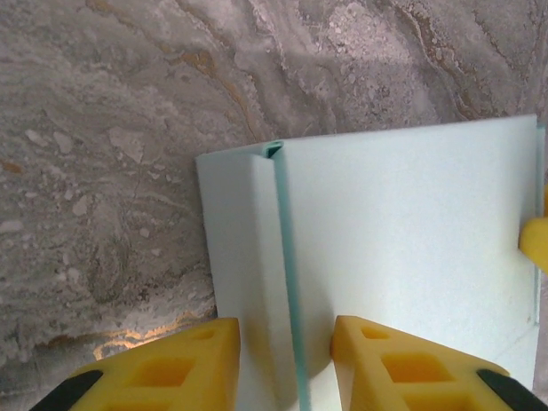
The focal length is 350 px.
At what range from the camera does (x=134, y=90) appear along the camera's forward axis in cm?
9.9

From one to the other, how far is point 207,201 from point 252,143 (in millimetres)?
28

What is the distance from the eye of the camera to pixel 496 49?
0.206m

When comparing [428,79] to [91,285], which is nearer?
[91,285]

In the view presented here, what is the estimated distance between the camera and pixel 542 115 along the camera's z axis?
25.1 centimetres

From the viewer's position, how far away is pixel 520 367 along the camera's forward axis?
164mm

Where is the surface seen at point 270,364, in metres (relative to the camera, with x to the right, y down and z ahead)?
(-0.001, 0.039, 0.084)

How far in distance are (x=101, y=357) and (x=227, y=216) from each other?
0.056 metres

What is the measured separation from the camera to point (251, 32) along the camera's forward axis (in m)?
0.117

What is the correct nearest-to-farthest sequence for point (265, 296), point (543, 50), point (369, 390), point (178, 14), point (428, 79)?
point (369, 390) < point (265, 296) < point (178, 14) < point (428, 79) < point (543, 50)

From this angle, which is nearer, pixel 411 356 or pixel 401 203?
pixel 411 356

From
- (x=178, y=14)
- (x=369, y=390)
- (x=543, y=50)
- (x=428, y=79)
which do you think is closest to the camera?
(x=369, y=390)

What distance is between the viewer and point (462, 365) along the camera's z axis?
0.207 feet

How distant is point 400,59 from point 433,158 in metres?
0.069

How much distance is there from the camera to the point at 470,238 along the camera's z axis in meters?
0.129

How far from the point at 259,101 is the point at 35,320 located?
9.2cm

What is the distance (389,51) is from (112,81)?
0.118 m

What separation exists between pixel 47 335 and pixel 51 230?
0.092 feet

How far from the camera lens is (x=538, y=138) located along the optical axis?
0.512 feet

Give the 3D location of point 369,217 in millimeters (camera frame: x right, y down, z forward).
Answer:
(27, 4, 98)

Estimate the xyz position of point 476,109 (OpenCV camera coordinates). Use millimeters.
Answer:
(118, -56, 199)

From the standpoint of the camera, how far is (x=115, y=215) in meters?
0.099

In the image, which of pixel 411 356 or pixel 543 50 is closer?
pixel 411 356
